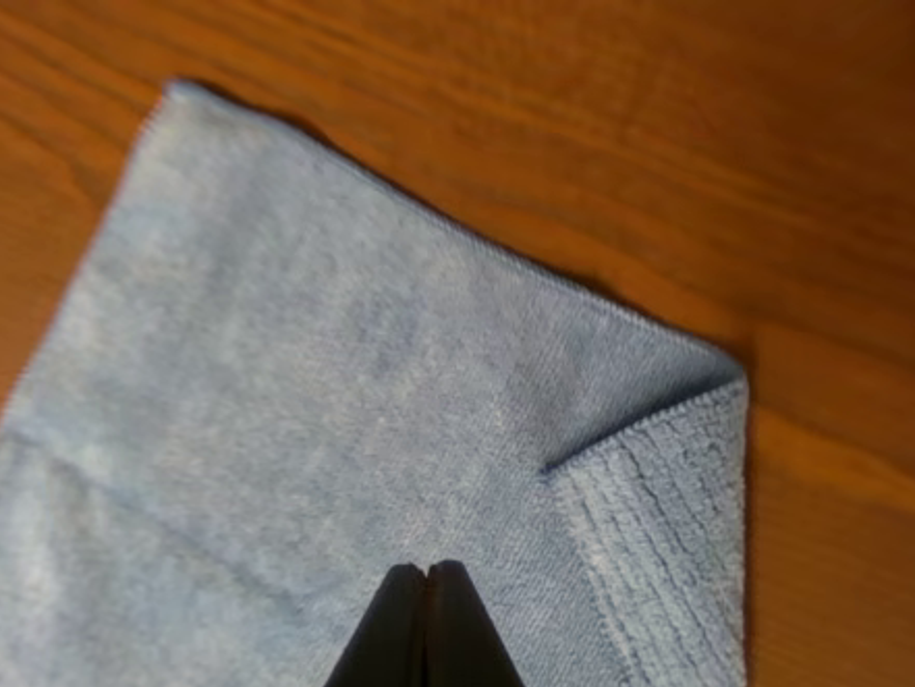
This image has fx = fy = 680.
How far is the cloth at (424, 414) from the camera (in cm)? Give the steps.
Actual size ≈ 26.2 cm
Edge pixels: (5, 414), (743, 414)
Size in pixels = 743 - 5 = 738 px
Depth = focal length × actual size / size in pixels = 680 × 26.2 / 738 = 24.1 cm
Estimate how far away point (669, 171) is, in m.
0.222
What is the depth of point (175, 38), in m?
0.238
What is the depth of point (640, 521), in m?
0.209
